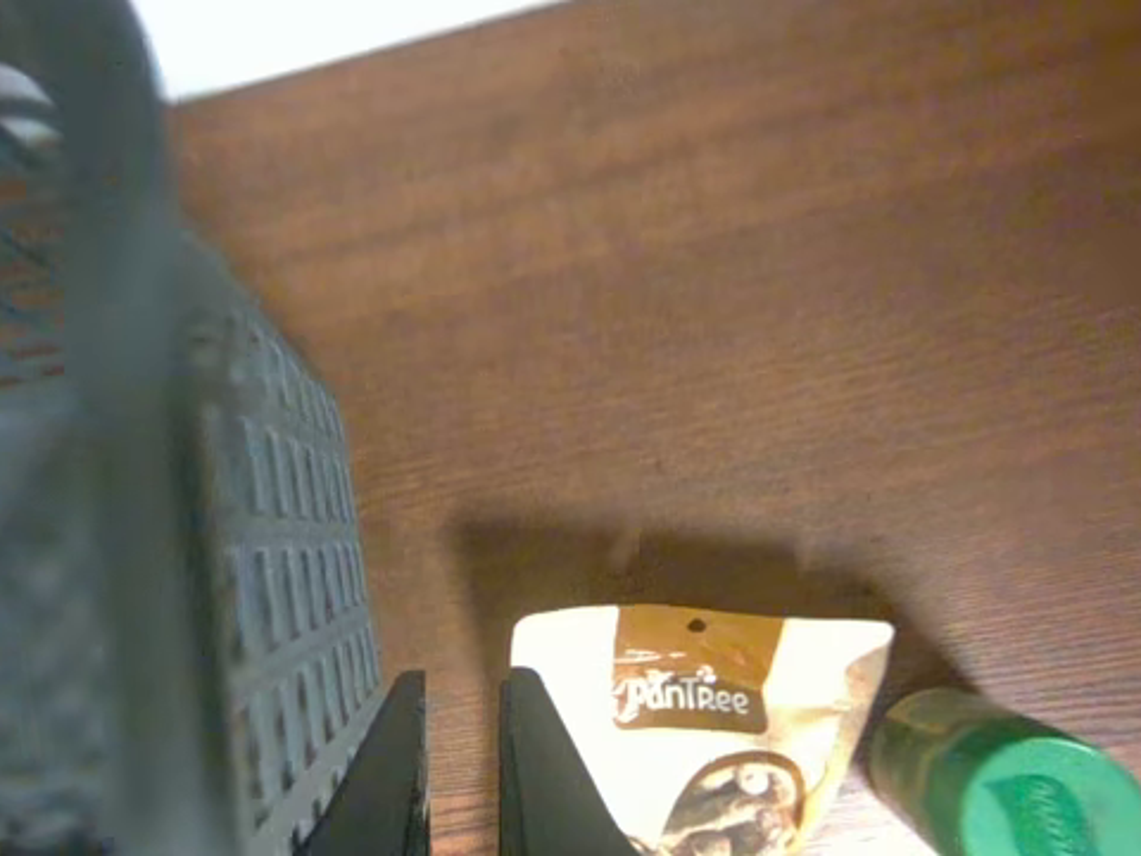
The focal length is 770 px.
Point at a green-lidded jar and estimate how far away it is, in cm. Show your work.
Position in the image: (1001, 788)
Edge pixels: (871, 772), (1127, 772)
Span in pixels = 1127 − 871 = 256 px
Physical span ≈ 9.6 cm
Depth = focal length × physical span ÷ span in pixels = 770 × 9.6 ÷ 256 = 28.9 cm
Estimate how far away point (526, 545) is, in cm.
38.2
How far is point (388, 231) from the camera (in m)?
0.41
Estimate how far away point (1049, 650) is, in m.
0.35
